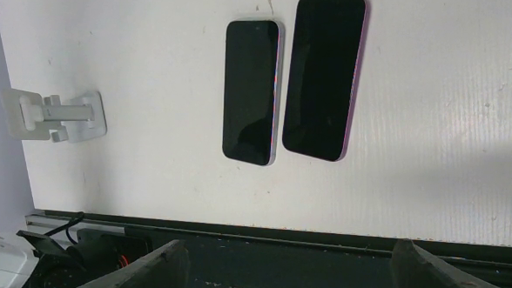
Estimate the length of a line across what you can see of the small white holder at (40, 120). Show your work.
Physical size ≈ 6.7 cm
Opposite edges: (53, 142), (54, 95)
Size in the image = √((54 − 53)² + (142 − 95)²) = 47 px
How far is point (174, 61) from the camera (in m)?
0.461
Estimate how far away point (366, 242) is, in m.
0.367
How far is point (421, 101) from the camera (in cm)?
31.3
